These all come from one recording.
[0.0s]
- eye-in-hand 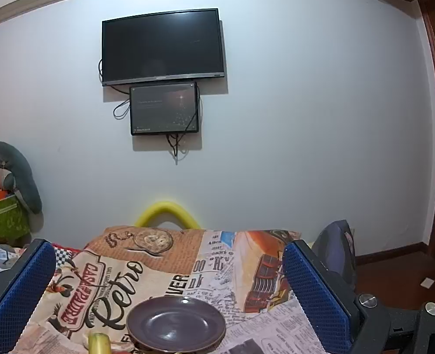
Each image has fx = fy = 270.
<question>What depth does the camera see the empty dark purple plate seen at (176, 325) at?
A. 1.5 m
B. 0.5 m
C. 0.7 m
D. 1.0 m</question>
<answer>B</answer>
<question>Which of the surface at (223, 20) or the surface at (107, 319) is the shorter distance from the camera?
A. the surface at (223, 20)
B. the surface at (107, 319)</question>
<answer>B</answer>
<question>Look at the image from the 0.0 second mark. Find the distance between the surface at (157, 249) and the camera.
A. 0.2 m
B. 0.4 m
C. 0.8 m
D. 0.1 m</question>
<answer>C</answer>
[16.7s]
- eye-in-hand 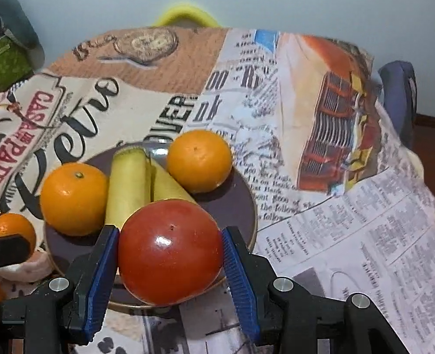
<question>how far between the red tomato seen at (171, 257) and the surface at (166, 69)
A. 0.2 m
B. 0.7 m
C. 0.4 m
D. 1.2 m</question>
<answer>C</answer>
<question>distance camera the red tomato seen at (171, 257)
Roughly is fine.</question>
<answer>0.1 m.</answer>
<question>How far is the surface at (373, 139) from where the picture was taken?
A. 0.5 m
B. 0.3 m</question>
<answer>B</answer>
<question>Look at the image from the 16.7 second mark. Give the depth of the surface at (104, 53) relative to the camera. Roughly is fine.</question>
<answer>0.4 m.</answer>
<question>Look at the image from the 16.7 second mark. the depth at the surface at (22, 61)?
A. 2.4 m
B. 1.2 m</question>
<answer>B</answer>
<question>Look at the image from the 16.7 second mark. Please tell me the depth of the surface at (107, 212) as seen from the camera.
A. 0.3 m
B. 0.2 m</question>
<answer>B</answer>
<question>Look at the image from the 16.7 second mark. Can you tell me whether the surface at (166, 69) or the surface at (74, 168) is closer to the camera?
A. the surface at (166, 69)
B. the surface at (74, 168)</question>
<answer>B</answer>
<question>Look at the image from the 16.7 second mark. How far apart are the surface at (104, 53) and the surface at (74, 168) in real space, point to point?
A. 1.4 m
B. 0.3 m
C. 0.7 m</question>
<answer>B</answer>
